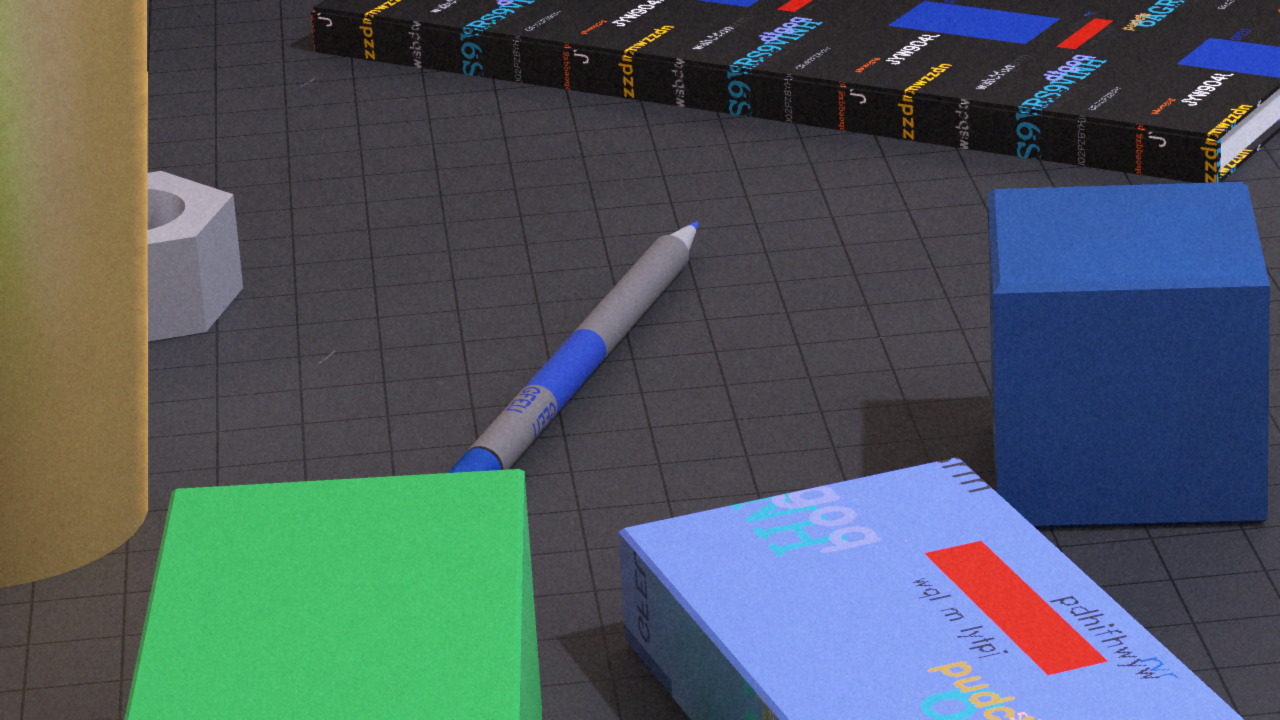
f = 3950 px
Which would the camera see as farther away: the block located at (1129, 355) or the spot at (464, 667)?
the block located at (1129, 355)
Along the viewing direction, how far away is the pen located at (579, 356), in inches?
28.8 inches from the camera.
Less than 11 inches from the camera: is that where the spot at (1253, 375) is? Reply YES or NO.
NO.
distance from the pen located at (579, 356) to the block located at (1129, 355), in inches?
They're about 4.7 inches apart.
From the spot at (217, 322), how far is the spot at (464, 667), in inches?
Looks like 9.5 inches.
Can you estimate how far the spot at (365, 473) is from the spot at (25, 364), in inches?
Looks like 3.0 inches.
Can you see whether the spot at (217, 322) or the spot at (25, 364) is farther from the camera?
The spot at (217, 322) is more distant.
